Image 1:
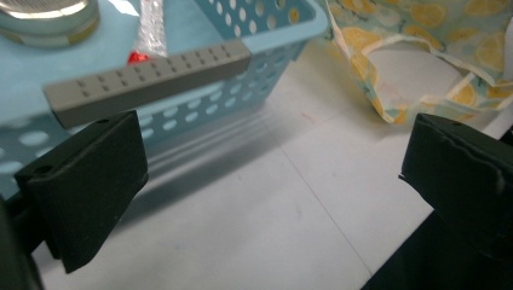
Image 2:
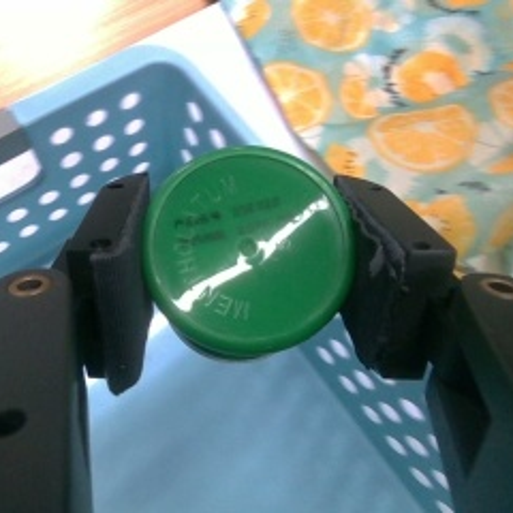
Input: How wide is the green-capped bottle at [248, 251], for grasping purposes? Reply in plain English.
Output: To grasp the green-capped bottle at [248, 251], the gripper must open about 39 millimeters.
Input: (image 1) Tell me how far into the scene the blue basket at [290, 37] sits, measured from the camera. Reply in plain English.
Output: The image puts the blue basket at [290, 37] at a depth of 138 millimeters.
